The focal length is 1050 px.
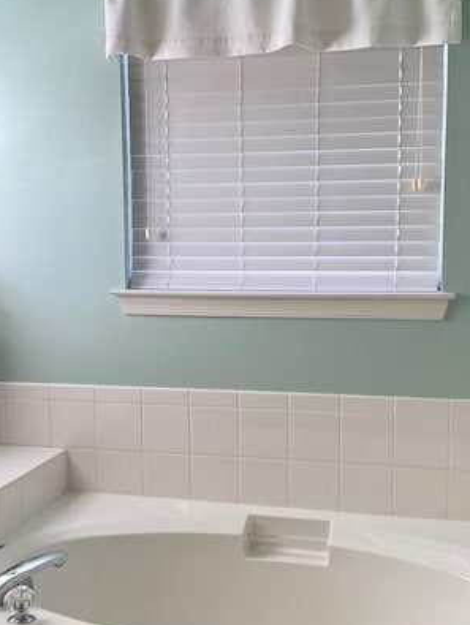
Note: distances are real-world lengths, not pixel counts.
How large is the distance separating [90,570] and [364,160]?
1.38 metres

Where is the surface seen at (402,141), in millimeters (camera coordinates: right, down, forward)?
(468, -476, 2983)

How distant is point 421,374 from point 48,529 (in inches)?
45.2

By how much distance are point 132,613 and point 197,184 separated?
4.12ft

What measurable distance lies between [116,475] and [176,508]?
25 centimetres

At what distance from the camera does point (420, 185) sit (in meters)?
2.98

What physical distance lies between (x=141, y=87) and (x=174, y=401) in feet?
3.10

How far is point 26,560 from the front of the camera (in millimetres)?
2531

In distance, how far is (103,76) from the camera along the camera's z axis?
314 cm

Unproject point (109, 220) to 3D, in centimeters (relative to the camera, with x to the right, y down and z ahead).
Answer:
(-38, -28, 319)

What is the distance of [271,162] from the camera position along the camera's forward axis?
3.07m

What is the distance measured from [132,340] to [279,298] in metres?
0.49

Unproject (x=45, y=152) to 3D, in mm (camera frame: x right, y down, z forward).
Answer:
(-582, -488, 3218)

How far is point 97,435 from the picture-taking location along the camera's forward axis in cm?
325

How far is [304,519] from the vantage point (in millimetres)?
2996

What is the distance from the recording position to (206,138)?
10.2 feet

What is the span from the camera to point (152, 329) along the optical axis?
3191mm

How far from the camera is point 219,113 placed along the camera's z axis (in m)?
3.09
